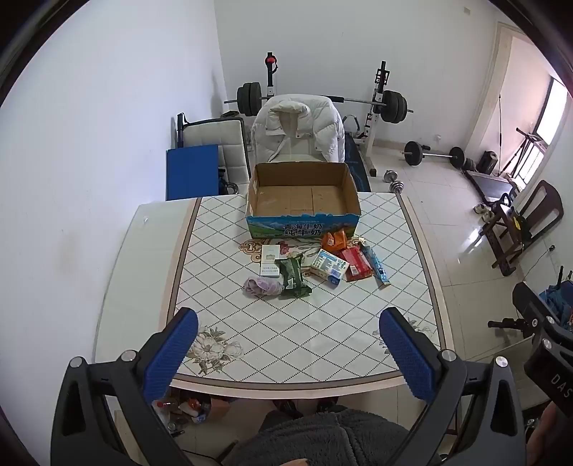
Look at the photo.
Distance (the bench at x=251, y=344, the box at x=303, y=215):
36.8 cm
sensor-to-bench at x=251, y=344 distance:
51.2 cm
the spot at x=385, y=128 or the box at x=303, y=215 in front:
the box at x=303, y=215
